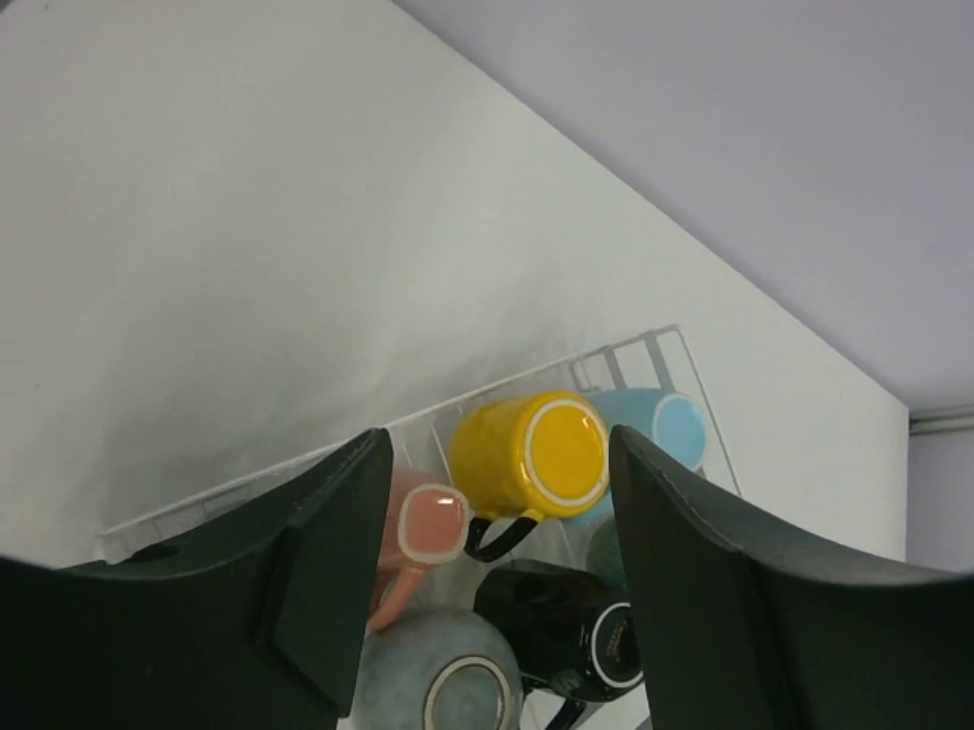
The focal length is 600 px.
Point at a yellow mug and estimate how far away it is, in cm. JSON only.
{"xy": [528, 457], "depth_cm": 36.6}
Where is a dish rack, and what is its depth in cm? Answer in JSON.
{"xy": [655, 358], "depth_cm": 48.2}
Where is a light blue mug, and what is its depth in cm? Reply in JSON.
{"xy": [667, 417], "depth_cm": 40.8}
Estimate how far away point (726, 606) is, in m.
0.072
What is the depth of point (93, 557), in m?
0.350
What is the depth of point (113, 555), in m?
0.355
